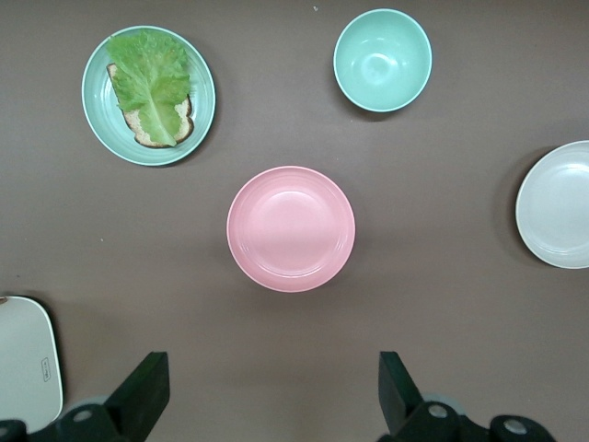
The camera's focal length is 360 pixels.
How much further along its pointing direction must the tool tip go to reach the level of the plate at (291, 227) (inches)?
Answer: ~16.3 in
